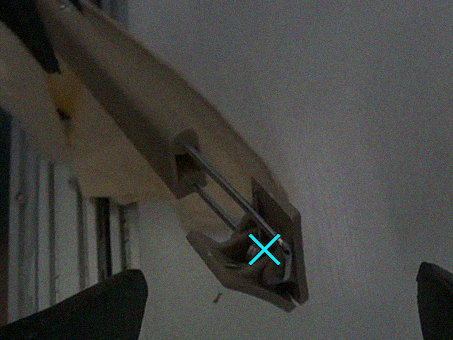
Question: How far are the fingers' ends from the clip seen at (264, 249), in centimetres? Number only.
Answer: 1.5

